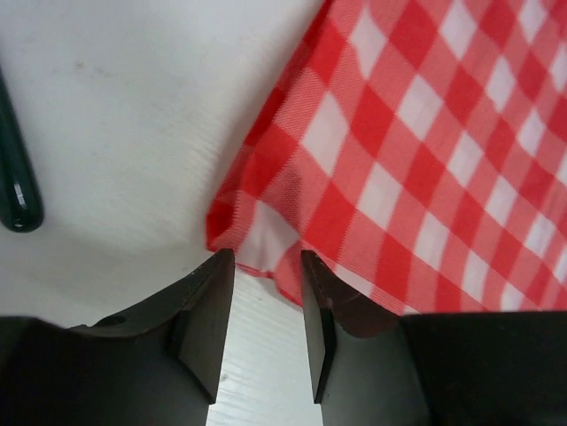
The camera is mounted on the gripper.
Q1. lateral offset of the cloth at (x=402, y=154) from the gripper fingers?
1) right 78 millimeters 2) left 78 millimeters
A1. 1

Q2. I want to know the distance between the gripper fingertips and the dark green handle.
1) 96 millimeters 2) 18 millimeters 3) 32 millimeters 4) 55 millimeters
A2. 1

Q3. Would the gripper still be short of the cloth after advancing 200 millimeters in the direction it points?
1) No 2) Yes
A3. 1

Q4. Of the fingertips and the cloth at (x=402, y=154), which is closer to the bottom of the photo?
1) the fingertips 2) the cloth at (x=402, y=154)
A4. 1

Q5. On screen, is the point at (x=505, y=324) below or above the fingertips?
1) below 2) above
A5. 1

